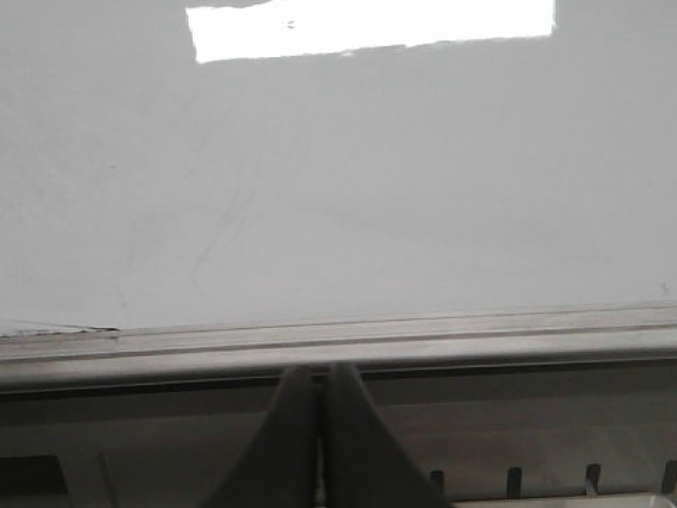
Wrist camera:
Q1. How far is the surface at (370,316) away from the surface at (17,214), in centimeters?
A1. 15.2 cm

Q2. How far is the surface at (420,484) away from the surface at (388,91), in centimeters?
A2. 22.7 cm

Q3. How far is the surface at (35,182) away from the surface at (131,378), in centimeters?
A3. 9.3 cm

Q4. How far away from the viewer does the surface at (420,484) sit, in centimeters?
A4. 7.7 cm

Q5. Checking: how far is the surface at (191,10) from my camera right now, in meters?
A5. 0.292 m

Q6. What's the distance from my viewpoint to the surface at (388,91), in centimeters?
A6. 28.4 cm

